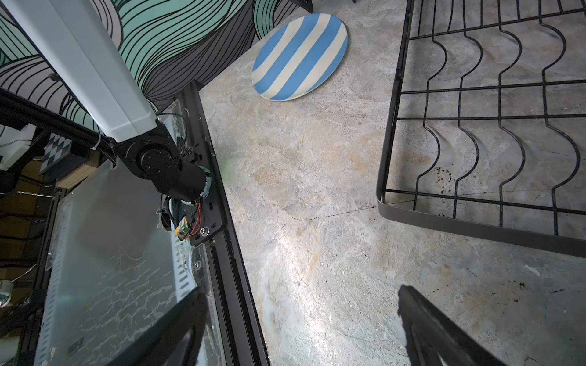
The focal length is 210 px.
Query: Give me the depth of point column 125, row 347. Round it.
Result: 13 in
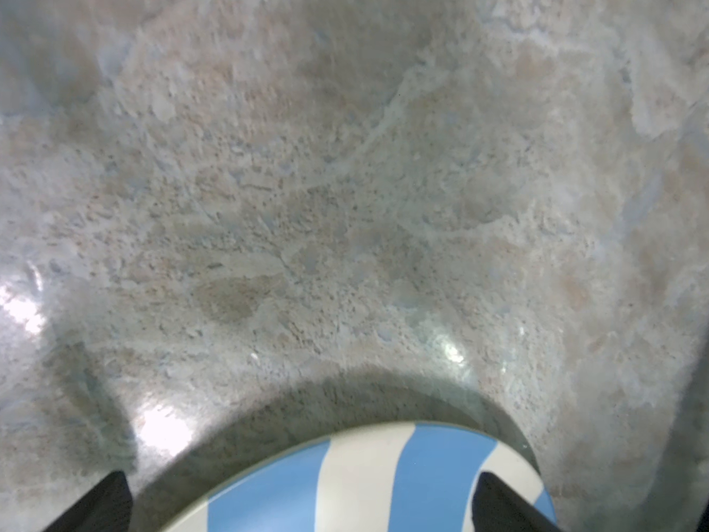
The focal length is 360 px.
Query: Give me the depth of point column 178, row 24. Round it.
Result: 3 in
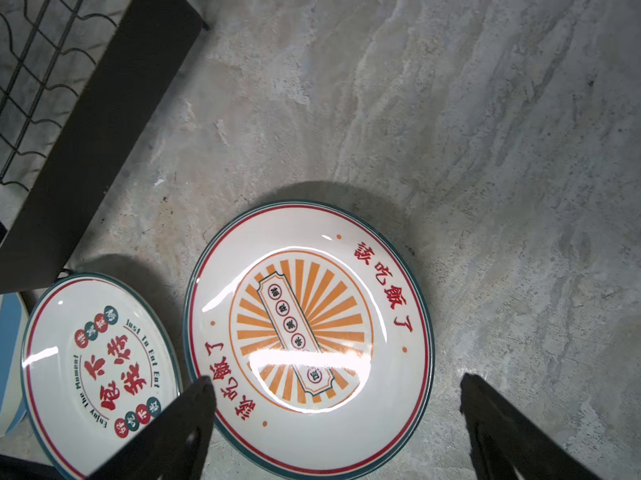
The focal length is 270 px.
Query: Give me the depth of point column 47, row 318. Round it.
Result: 12 in
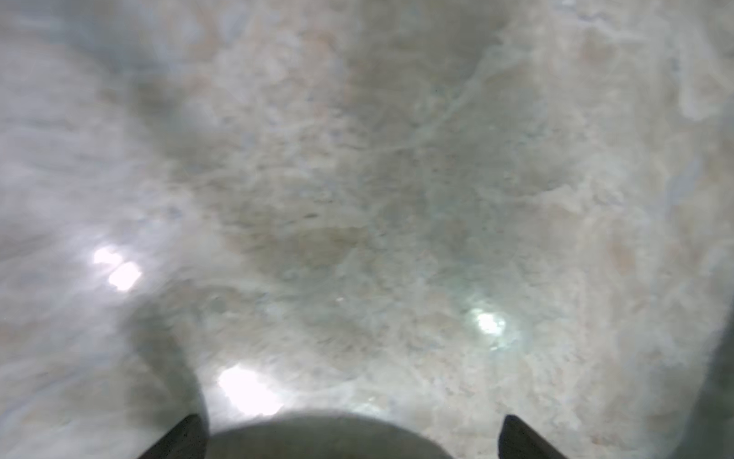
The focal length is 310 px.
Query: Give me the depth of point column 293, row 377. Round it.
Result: 4 in
